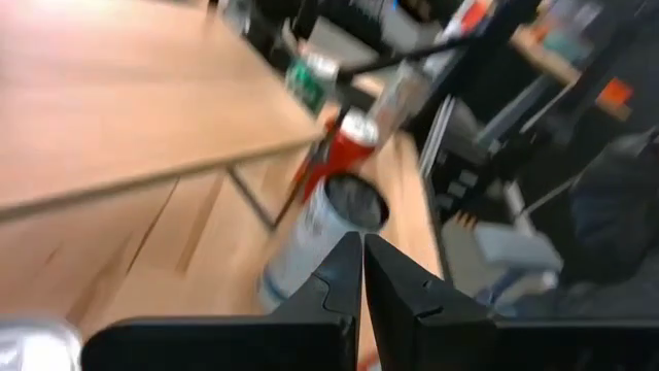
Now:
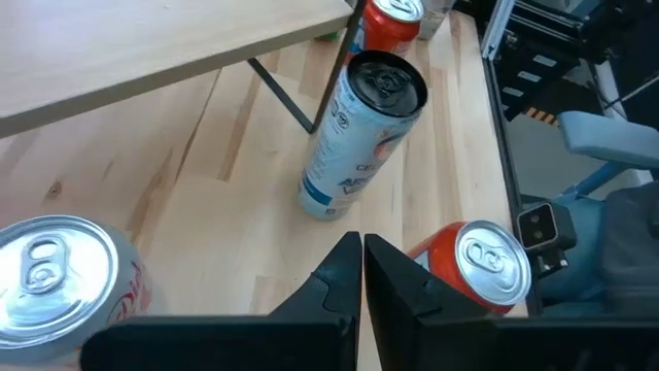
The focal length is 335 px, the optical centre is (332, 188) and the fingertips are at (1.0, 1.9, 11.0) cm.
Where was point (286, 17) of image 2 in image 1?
[271, 134]
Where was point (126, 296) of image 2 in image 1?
out of view
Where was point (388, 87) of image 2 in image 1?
[358, 201]
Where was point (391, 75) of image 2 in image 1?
[360, 193]
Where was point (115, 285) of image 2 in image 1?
out of view
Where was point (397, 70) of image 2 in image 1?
[365, 189]
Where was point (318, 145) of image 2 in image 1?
[286, 245]
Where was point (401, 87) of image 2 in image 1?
[367, 202]
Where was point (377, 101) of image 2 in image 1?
[349, 213]
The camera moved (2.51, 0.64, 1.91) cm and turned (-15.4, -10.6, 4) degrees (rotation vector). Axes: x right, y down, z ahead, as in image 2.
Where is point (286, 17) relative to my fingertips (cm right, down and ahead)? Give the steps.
In image 1: (271, 134)
Lens distortion: small
With the camera's turn undone = (271, 134) rotated by (15.4, 10.6, -4) degrees = (324, 39)
Disparity in x = 324 - 286 = 38 px
Pixels from centre = 324 - 332 = -8 px
Depth = (focal length * move right - pixels from centre * move ahead) / disparity = (335 * 2.51 - (-8) * 1.91) / 38 = (840.85 - (-15.28)) / 38 = 856.13 / 38 = 22.5 cm
Right of the camera = (x - centre x) * depth / focal length = (286 - 332) * 22.5 / 335 = -3.1 cm
Down from the camera = (y - centre y) * depth / focal length = (17 - 188) * 22.5 / 335 = -11.5 cm
From the fingertips = (right, down, depth) - fingertips = (-3.1, -11.5, 22.5) - (1.0, 1.9, 11.0) = (-4.1, -13.4, 11.5) cm
Is that point where the fingertips would close? no
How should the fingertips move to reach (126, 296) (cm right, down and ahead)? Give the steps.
In image 1: out of view, so can't triangulate
Depth ≈ 15.0 cm
Right of the camera ≈ -9.4 cm
Down from the camera ≈ 4.9 cm
From the fingertips = (right, down, depth) - fingertips = (-9.4, 4.9, 15.0) - (1.0, 1.9, 11.0) = (-10.4, 3.0, 4.0) cm
Is that point where the fingertips would close? no
